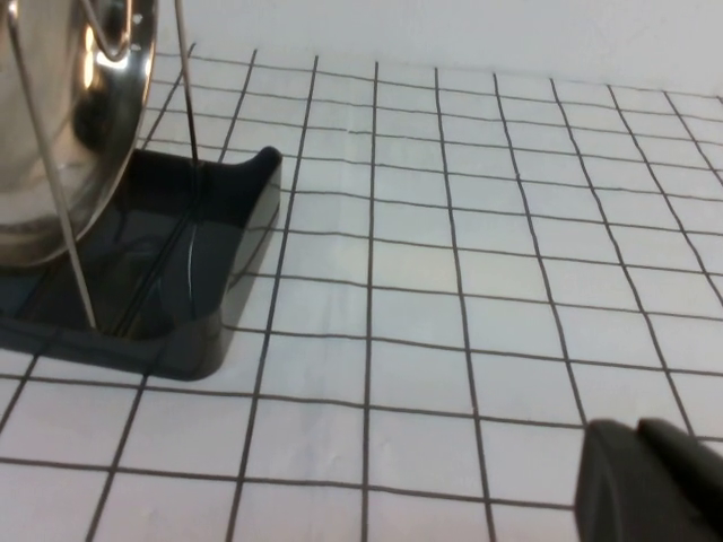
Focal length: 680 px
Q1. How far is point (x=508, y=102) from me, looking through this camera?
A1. Depth: 0.539 meters.

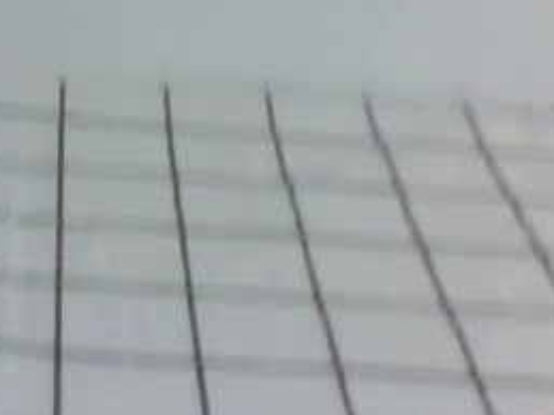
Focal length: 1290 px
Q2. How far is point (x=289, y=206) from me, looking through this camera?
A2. Depth: 0.545 meters.

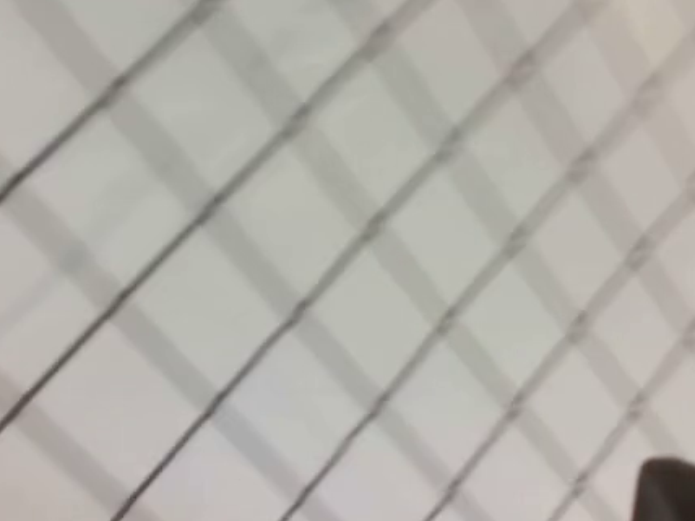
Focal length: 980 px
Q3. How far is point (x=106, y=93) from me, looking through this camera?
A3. Depth: 0.301 meters.

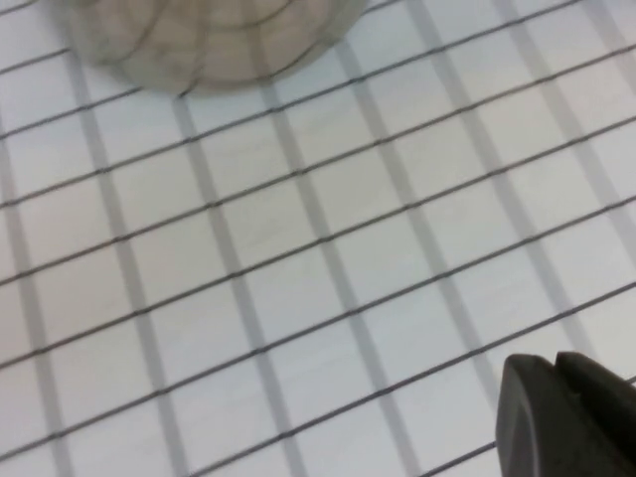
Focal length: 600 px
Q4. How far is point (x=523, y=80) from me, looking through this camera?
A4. Depth: 0.344 meters.

